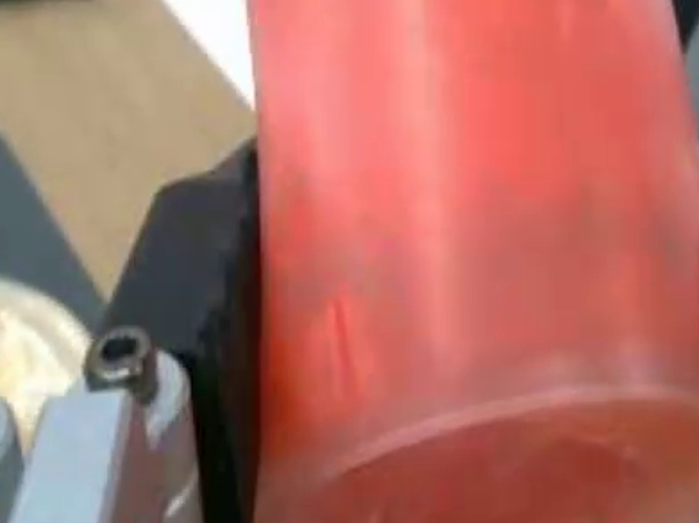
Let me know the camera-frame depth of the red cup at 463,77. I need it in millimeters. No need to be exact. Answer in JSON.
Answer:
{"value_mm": 100}
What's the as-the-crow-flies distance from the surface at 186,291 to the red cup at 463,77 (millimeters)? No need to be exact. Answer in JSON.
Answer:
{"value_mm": 36}
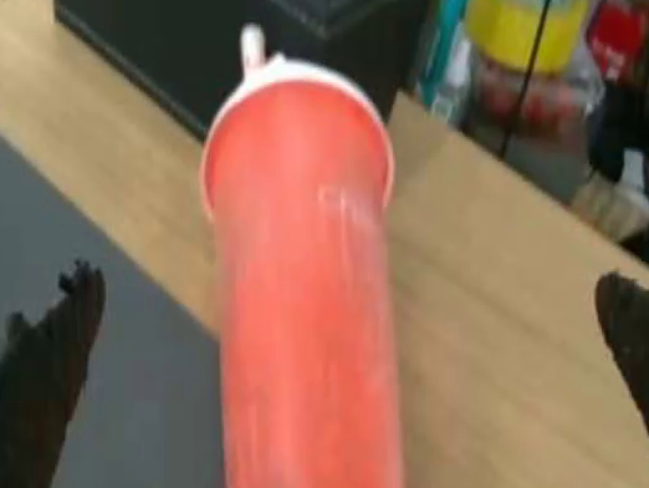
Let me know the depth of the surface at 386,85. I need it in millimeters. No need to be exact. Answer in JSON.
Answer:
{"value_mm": 390}
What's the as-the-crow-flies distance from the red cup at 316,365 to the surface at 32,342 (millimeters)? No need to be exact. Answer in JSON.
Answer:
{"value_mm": 129}
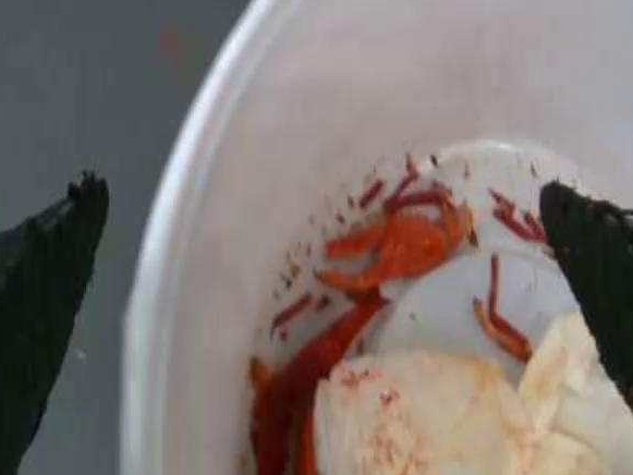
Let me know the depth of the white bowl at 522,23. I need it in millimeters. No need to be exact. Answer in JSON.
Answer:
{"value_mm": 186}
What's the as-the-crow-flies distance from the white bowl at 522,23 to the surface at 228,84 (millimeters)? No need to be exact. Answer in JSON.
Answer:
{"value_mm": 112}
